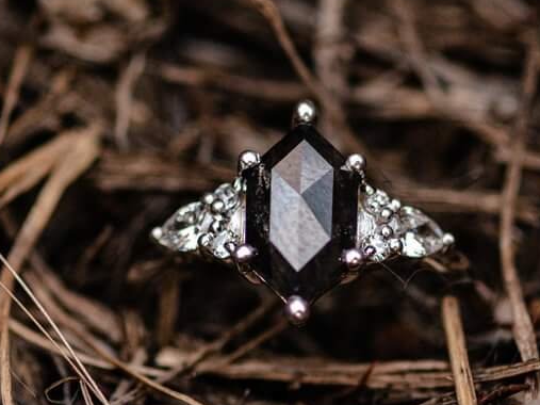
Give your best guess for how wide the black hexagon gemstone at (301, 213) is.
0.007 m
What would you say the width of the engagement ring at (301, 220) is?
0.018 m
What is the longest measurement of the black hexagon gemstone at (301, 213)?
0.011 m
